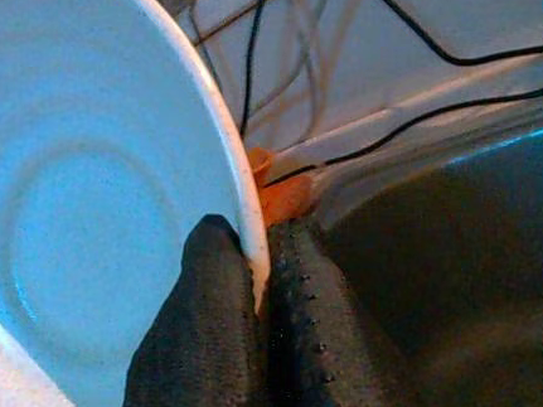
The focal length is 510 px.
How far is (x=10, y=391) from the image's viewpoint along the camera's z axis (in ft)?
0.513

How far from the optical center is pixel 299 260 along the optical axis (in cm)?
7.9

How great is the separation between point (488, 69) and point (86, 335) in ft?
1.438

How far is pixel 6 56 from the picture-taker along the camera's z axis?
0.134m

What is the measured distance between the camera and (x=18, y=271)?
0.532ft

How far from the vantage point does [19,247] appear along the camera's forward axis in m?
0.160

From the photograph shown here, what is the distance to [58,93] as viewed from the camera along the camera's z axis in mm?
137

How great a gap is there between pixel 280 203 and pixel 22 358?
1.084ft

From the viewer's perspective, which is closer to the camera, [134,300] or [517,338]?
[134,300]

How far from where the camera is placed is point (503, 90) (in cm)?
46.9

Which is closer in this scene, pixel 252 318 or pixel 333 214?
pixel 252 318

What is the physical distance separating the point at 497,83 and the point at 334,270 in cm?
45.4

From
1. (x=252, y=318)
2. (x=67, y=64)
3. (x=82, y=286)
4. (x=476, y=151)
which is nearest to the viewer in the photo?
(x=252, y=318)

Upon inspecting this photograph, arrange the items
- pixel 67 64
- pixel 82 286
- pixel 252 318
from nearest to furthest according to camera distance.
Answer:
pixel 252 318, pixel 67 64, pixel 82 286

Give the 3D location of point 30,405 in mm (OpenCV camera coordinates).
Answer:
(-78, 65, 154)

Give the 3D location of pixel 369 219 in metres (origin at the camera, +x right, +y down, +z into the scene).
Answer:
(0.084, 0.014, 0.445)

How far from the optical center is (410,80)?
1.674 feet

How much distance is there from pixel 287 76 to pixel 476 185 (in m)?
0.229

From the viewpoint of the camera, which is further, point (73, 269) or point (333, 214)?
point (333, 214)

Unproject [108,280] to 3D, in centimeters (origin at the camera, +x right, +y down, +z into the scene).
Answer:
(-4.9, 2.3, 14.7)

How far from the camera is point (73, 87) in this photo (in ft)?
0.439

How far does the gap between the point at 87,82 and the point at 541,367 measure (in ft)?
1.397
